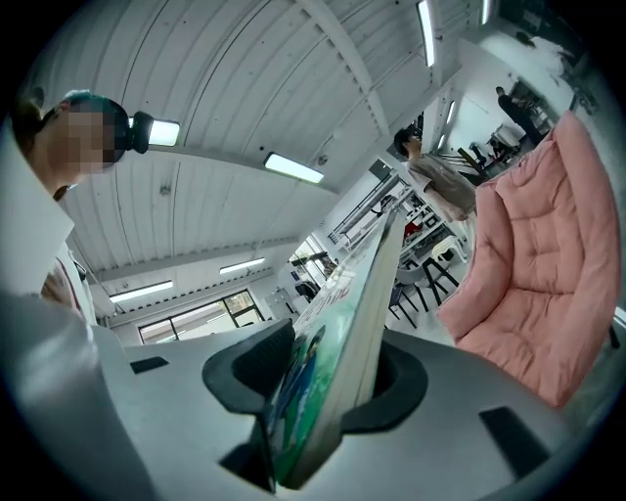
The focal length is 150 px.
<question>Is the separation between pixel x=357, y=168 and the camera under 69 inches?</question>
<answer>No.</answer>
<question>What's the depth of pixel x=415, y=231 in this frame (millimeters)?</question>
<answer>About 2709 millimeters from the camera.</answer>
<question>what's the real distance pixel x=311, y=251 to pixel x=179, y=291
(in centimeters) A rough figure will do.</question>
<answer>Estimated: 378 centimeters.</answer>
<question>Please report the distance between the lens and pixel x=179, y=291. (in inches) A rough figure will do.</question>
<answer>Around 109 inches.</answer>
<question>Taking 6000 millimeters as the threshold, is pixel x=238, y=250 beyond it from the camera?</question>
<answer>No.</answer>
